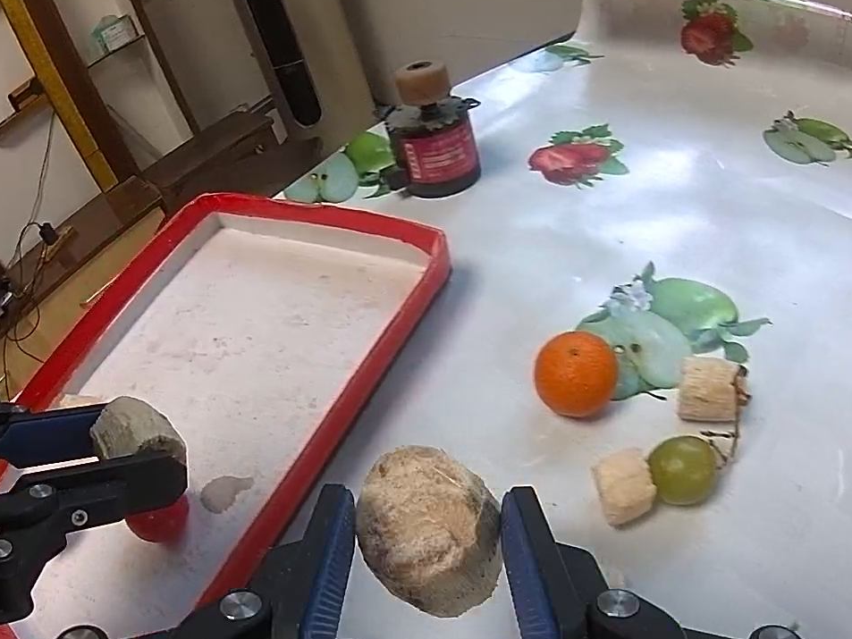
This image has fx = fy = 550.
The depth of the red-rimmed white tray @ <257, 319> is 31.1 cm.
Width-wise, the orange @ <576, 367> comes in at 3.4 cm.
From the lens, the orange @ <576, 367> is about 21.4 cm away.
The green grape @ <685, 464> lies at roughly 17.9 cm from the camera.
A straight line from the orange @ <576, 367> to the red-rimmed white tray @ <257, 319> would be 18.7 cm long.
